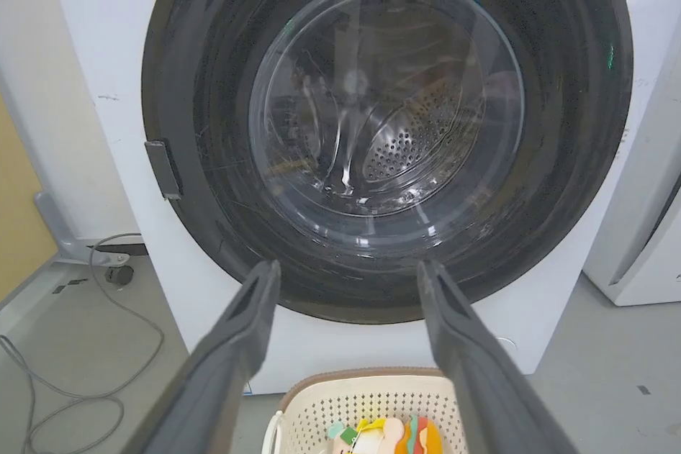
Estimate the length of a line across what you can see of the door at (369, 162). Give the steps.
True span ≈ 46.9 cm
Endpoints: (170, 162), (610, 162)
Span in pixels = 610 − 170 = 440 px
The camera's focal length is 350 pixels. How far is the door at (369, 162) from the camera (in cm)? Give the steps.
Depth = focal length × true span ÷ span in pixels = 350 × 46.9 ÷ 440 = 37.3 cm
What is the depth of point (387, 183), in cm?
46.5
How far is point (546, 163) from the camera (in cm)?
39.1
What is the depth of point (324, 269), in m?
0.464
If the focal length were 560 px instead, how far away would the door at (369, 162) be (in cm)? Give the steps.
Depth = focal length × true span ÷ span in pixels = 560 × 46.9 ÷ 440 = 59.7 cm
